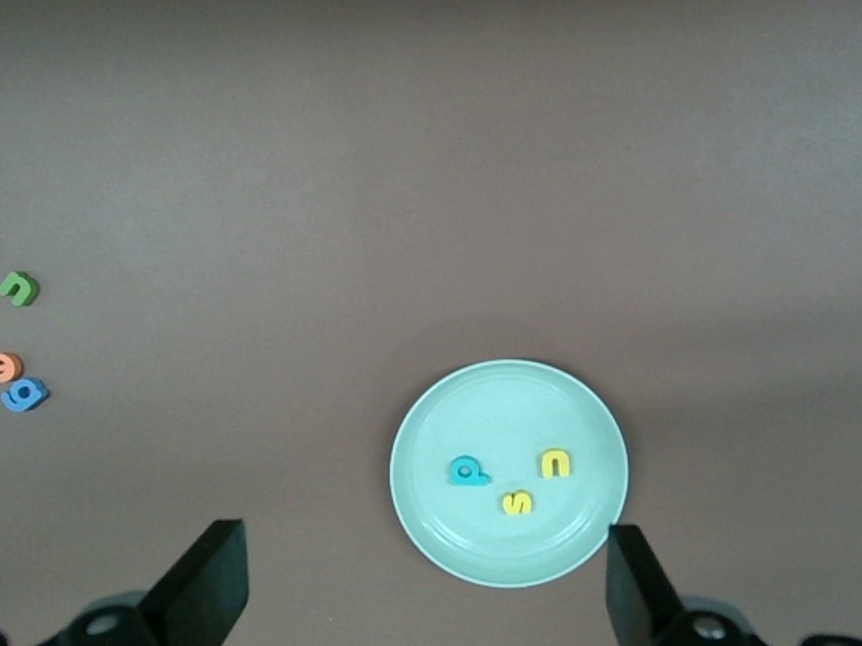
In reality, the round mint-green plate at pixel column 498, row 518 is 0.197 m wide.
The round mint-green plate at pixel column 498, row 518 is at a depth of 0.533 m.
